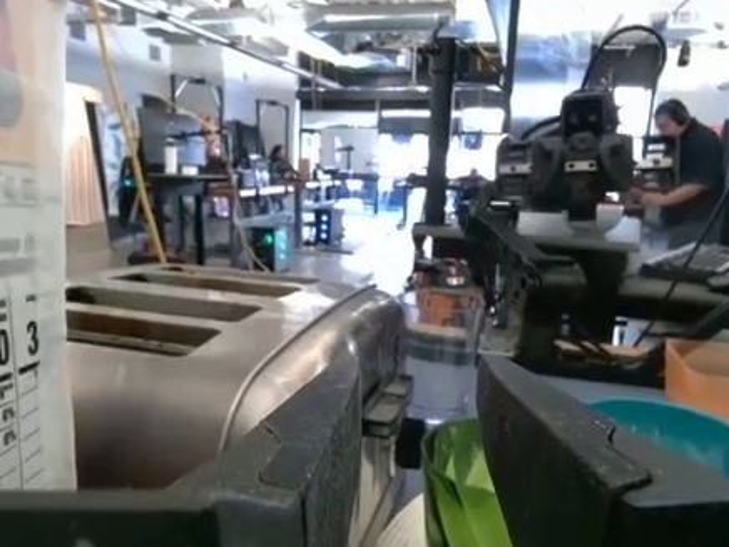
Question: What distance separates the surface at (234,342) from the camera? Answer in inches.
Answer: 11.3

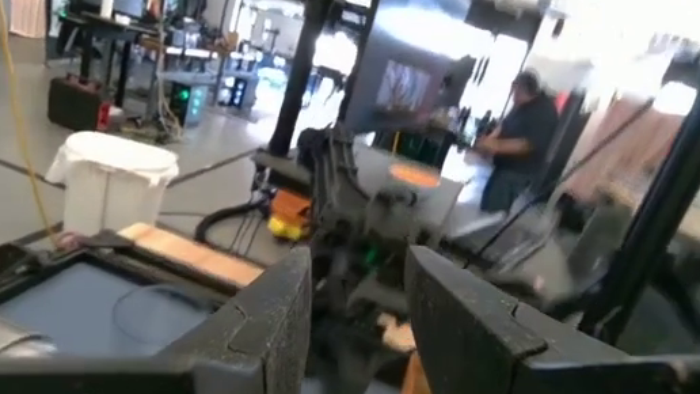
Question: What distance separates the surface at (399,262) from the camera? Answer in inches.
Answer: 18.4

